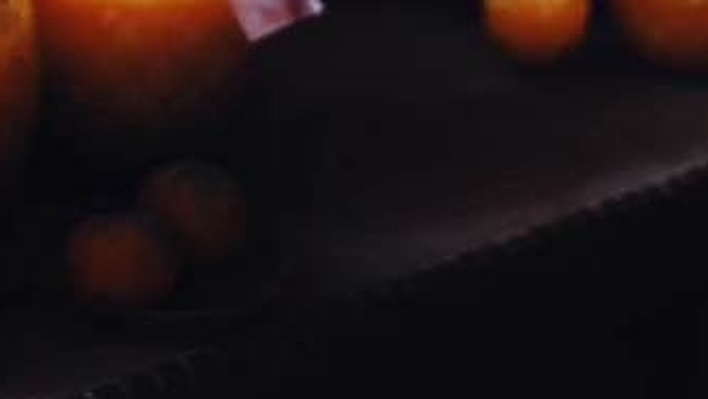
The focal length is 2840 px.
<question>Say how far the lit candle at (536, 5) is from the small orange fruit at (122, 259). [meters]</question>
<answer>0.4</answer>
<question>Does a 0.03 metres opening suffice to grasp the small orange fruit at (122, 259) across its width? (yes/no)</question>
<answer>no</answer>
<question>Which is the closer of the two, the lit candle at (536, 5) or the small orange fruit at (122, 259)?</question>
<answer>small orange fruit</answer>
